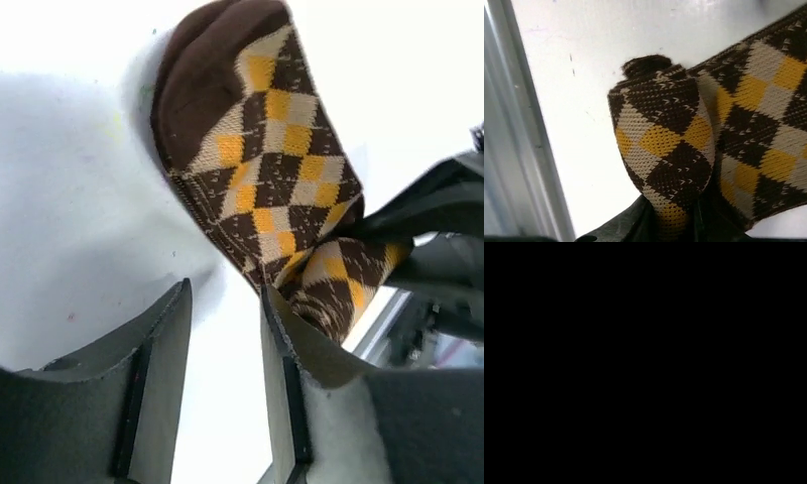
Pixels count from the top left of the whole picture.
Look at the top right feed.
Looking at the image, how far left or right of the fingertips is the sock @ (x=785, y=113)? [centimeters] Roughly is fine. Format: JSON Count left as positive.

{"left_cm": -5}

